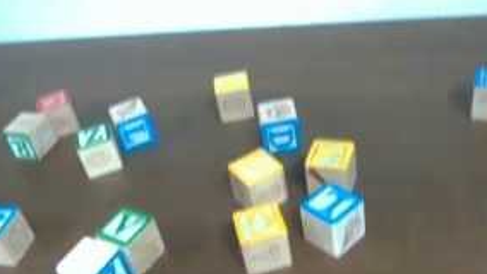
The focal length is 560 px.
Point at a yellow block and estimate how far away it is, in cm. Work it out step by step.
Location: (261, 225)
Edge pixels: (237, 229), (282, 216)
Size in pixels = √((282 − 237)² + (229 − 216)²) = 47 px
True size ≈ 2.9 cm
Depth = focal length × true size / size in pixels = 560 × 2.9 / 47 = 34.6 cm
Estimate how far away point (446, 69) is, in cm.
51.4
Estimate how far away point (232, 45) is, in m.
0.623
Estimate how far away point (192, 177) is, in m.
0.454
